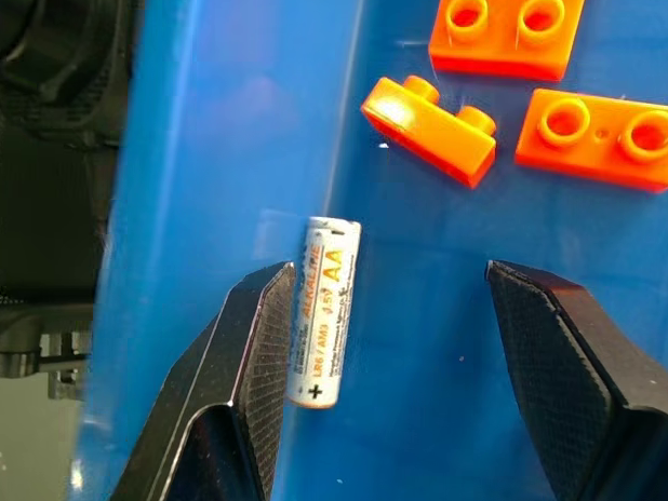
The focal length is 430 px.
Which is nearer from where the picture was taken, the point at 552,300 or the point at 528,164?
the point at 552,300

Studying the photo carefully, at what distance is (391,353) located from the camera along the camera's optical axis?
12.0 centimetres

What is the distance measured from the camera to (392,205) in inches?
4.84

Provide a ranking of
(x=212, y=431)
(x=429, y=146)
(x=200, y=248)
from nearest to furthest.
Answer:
(x=212, y=431) → (x=200, y=248) → (x=429, y=146)

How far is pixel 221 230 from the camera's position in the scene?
8.8 cm

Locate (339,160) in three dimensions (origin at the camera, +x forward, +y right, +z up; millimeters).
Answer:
(128, 2, 27)

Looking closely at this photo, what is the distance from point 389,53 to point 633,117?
0.07 metres

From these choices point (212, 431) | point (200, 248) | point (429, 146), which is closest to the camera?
point (212, 431)

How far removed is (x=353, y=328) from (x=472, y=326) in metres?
0.03

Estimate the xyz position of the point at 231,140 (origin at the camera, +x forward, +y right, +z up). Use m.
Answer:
(0.088, -0.021, 0.023)

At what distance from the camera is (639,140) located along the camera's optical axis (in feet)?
0.31

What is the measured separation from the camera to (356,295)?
0.12m

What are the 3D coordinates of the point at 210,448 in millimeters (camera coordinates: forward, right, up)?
(61, -18, -29)

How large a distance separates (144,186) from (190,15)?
0.03 meters

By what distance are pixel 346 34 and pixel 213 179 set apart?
0.230 feet

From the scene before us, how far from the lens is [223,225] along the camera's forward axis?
0.09 metres

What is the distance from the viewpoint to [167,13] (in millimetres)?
73

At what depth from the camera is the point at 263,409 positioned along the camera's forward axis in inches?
2.79

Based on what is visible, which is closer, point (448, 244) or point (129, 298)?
point (129, 298)

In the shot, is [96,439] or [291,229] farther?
[291,229]

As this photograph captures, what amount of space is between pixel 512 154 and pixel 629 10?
0.143 ft

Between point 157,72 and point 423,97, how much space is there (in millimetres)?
66

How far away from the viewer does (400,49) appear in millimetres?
124
